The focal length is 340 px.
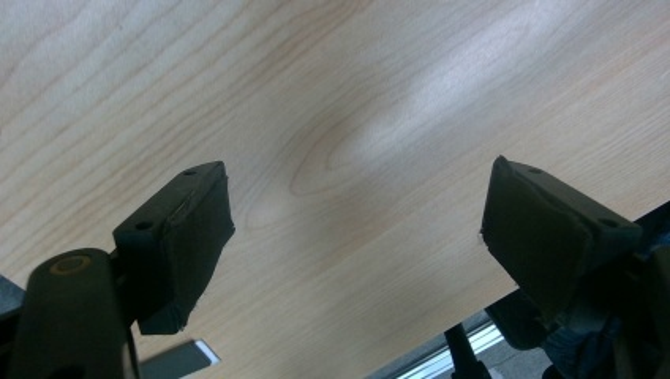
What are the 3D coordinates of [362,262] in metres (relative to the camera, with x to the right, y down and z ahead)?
(0.015, 0.040, 0.187)

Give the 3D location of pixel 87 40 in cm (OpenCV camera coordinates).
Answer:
(-10.0, -6.0, 13.7)

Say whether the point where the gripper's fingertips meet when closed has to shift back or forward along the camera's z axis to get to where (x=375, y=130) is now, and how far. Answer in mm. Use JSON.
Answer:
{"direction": "forward", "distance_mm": 51}

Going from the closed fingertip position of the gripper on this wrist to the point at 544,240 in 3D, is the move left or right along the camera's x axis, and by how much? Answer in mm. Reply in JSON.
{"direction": "right", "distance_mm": 45}

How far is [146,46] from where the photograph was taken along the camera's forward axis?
0.14m

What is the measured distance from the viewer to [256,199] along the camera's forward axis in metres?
0.17

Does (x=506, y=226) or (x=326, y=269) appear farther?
(x=326, y=269)

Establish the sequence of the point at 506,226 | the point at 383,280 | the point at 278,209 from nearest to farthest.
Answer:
the point at 506,226
the point at 278,209
the point at 383,280

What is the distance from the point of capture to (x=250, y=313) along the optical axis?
0.642 feet

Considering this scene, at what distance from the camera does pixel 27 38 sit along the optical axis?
135 millimetres

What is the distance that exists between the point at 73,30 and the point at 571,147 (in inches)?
8.94

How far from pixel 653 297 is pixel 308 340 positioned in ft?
0.58

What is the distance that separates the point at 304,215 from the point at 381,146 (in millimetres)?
52

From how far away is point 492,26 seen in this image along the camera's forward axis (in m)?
0.14

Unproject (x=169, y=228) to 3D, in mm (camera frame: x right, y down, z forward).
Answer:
(-35, 8, 72)

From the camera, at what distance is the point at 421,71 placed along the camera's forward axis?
0.15m

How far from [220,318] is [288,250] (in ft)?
0.20

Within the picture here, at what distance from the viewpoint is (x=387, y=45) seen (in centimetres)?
14.5

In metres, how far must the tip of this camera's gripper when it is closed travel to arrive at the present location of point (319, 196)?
0.06

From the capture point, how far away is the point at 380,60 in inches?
5.78

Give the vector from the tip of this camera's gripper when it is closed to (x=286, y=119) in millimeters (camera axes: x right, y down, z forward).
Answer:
(-26, -27, 46)

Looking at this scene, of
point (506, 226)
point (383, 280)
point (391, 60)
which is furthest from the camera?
point (383, 280)

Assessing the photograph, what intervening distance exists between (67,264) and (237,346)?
15.8 cm

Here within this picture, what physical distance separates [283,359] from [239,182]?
11.9 centimetres

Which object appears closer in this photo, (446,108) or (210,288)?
(446,108)

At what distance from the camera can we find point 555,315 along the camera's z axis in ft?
0.25
